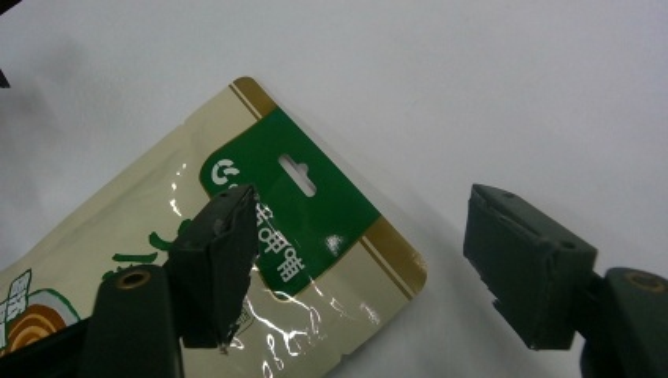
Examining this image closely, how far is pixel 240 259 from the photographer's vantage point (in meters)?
0.083

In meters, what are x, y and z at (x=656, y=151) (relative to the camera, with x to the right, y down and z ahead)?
(0.115, -0.013, 0.122)

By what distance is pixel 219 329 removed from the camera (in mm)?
71

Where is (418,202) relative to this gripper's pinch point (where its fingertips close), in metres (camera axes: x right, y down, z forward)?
(0.024, -0.001, 0.021)

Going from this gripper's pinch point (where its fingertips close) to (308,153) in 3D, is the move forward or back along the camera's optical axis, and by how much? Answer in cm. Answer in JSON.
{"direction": "forward", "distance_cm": 2.9}

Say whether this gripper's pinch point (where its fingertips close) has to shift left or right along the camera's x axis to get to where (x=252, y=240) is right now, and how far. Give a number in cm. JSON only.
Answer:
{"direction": "left", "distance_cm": 3.1}

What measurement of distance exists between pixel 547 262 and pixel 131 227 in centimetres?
15.1

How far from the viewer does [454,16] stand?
0.522 ft

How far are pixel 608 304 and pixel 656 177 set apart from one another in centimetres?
9.2

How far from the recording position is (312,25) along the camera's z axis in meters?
0.175

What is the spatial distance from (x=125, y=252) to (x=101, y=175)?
5.3 centimetres

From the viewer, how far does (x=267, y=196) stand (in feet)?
0.454

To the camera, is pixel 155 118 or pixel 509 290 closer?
pixel 509 290

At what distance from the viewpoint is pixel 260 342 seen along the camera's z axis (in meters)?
0.118

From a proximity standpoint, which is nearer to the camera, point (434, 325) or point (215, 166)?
point (434, 325)

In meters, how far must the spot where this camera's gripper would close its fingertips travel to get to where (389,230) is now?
0.014

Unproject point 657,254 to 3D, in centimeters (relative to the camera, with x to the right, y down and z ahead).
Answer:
(10.6, 2.1, 11.1)

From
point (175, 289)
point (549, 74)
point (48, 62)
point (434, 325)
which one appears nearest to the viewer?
point (175, 289)

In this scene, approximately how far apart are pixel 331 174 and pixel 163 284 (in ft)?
0.265

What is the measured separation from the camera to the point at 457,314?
0.384 feet

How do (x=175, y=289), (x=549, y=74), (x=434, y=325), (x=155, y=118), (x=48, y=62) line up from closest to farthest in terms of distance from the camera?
(x=175, y=289) → (x=434, y=325) → (x=549, y=74) → (x=155, y=118) → (x=48, y=62)

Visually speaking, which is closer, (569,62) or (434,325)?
(434,325)

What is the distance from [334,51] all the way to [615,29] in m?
0.119

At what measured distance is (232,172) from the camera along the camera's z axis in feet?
0.481

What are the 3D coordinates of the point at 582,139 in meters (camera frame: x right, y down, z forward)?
(0.094, -0.019, 0.128)

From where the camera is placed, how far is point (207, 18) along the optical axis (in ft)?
0.634

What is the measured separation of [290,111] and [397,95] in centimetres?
4.9
